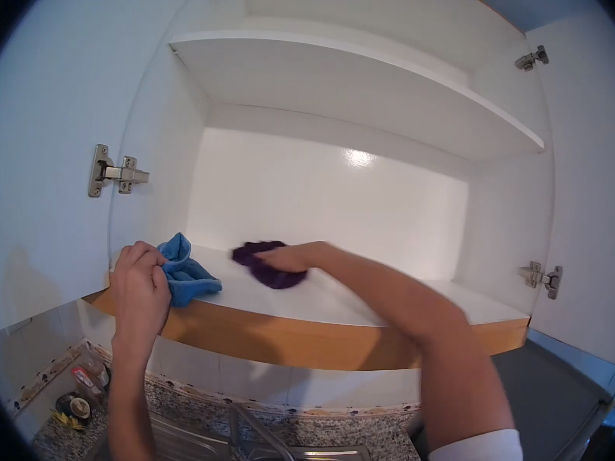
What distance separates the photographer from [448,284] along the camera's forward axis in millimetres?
545

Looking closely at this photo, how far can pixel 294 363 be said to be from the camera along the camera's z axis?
265 millimetres

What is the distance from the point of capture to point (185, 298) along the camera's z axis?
232mm

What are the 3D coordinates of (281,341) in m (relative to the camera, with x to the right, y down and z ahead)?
(-0.031, 0.131, 0.256)

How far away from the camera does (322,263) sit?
0.339 metres

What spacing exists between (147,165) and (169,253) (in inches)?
11.47

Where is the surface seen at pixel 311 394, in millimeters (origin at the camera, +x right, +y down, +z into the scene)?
(8, 490, 581)

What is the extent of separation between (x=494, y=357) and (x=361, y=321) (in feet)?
1.054

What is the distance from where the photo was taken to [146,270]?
0.213 metres

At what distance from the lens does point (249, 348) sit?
259 millimetres

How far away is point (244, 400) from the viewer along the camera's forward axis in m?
0.567

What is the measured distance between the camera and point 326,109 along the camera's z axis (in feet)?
1.528

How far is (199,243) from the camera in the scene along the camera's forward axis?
0.500 meters

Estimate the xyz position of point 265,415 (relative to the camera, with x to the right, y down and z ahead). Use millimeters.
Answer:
(-138, 584, 568)
